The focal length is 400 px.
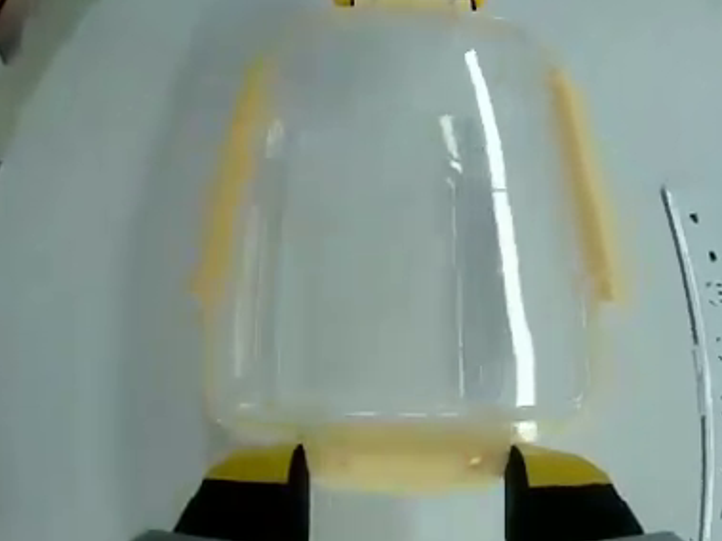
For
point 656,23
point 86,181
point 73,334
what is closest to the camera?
point 73,334

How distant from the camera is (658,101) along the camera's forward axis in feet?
0.899

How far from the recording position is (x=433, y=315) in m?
0.209

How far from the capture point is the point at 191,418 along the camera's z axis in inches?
7.47

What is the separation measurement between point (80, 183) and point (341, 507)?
0.272m

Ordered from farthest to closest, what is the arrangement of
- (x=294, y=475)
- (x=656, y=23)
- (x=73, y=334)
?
(x=656, y=23) → (x=73, y=334) → (x=294, y=475)

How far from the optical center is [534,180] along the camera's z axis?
0.238 meters

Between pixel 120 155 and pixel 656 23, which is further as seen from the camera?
pixel 656 23

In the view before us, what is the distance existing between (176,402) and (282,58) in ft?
0.803

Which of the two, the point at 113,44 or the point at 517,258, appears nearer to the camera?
the point at 517,258

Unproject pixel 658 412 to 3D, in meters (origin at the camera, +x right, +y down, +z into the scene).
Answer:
(0.182, 0.090, 0.188)

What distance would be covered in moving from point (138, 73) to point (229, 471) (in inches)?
12.67

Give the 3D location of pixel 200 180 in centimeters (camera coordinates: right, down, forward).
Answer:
(-10.2, -5.6, 23.5)

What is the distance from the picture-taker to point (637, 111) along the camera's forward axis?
267 mm

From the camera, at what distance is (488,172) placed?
0.239m

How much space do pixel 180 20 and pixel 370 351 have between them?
1.111ft

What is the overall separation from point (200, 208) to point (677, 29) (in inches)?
23.16

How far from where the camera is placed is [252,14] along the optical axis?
11.46 inches

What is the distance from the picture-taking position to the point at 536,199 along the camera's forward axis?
0.766ft

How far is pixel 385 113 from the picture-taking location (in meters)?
0.252

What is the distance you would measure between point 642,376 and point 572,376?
0.054 meters

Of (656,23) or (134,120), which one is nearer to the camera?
(134,120)

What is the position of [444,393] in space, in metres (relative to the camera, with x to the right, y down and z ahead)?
(0.042, 0.063, 0.196)
